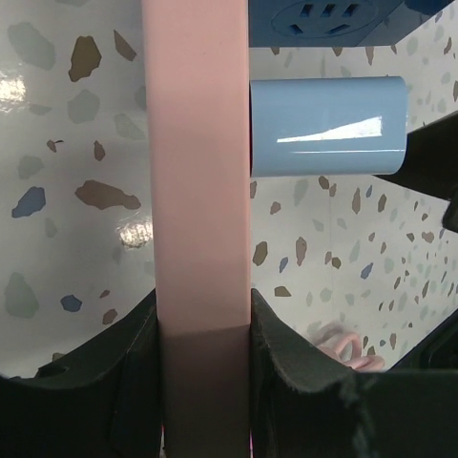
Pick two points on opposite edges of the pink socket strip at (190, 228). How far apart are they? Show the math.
Real span ~ 2.4 cm
Opposite edges: (154, 230), (249, 227)
Span in the image = sqrt((249 - 154)**2 + (230 - 227)**2) = 95 px
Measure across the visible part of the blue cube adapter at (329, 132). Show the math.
Real span ~ 2.6 cm
Opposite edges: (328, 79), (330, 173)
Span in the image = sqrt((330 - 328)**2 + (173 - 79)**2) = 94 px
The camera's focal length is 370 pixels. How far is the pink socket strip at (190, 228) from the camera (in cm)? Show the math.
Depth = focal length * real span / span in the image = 370 * 2.4 / 95 = 9.3 cm
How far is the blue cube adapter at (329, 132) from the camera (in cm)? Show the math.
Depth = focal length * real span / span in the image = 370 * 2.6 / 94 = 10.2 cm
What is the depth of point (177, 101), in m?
0.090
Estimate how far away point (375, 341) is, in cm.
35.5
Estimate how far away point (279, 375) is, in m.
0.063
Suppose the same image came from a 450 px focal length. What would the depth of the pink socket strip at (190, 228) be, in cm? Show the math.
Depth = focal length * real span / span in the image = 450 * 2.4 / 95 = 11.4 cm
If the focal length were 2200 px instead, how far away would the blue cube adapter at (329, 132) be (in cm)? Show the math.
Depth = focal length * real span / span in the image = 2200 * 2.6 / 94 = 60.9 cm
